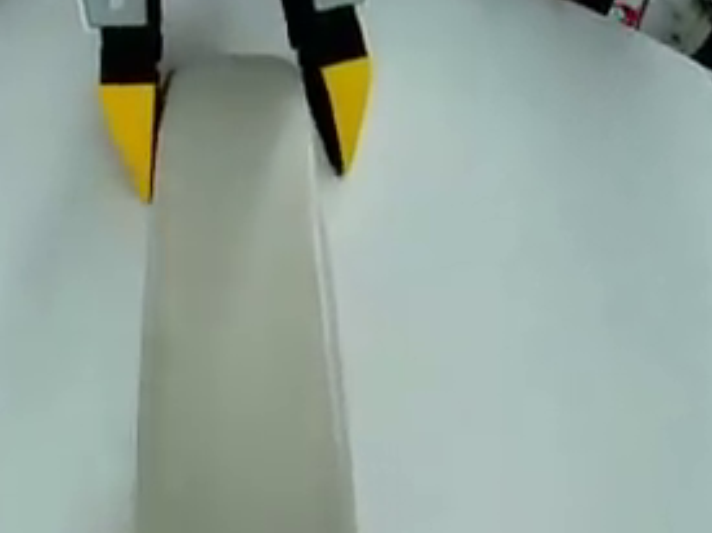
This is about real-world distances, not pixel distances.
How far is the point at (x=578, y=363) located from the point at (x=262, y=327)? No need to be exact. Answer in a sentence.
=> A string stretched from the point at (x=578, y=363) to the point at (x=262, y=327) would measure 12 cm.
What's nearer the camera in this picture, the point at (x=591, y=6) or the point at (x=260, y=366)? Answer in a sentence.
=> Comparing the point at (x=591, y=6) and the point at (x=260, y=366), the smaller distance from the camera belongs to the point at (x=260, y=366).
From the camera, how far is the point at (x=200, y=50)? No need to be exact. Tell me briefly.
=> The depth of the point at (x=200, y=50) is 26 cm.
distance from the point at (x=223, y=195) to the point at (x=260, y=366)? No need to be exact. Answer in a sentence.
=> The distance from the point at (x=223, y=195) to the point at (x=260, y=366) is 6 cm.
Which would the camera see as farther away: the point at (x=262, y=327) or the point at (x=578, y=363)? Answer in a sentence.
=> Between the point at (x=262, y=327) and the point at (x=578, y=363), the greater distance from the camera belongs to the point at (x=578, y=363).
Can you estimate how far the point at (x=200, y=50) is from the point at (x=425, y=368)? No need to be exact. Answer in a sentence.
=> The segment joining the point at (x=425, y=368) and the point at (x=200, y=50) has a length of 20 cm.
